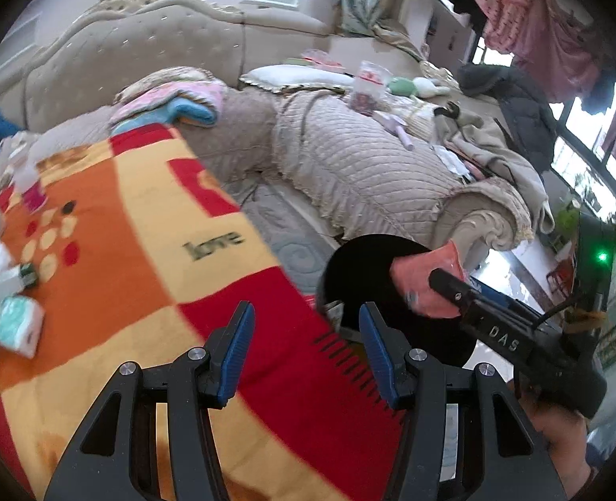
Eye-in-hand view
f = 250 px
Which one is less deep in the scene, point <164, 411> or point <367, 411>? Point <164, 411>
How far is point <299, 389> from where the picture was taken (cm)? 15.2 centimetres
Tell me the distance from the camera to point <263, 175>. I need it in cm. 122.3 centimetres
